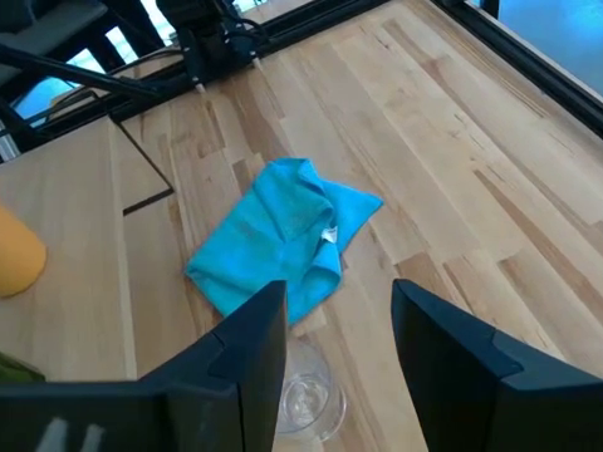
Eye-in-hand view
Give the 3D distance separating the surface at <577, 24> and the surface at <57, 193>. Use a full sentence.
Between the surface at <577, 24> and the surface at <57, 193>, the distance is 88.7 inches.
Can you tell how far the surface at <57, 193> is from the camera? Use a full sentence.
The surface at <57, 193> is at a depth of 16.5 inches.
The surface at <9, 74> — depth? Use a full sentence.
The camera is separated from the surface at <9, 74> by 32.6 inches.
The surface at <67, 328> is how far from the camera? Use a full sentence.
The depth of the surface at <67, 328> is 12.6 inches.
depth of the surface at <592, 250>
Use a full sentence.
The distance from the camera to the surface at <592, 250> is 15.5 inches.
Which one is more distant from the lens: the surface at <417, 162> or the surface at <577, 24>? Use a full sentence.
Of the surface at <417, 162> and the surface at <577, 24>, the more distant from the viewpoint is the surface at <577, 24>.
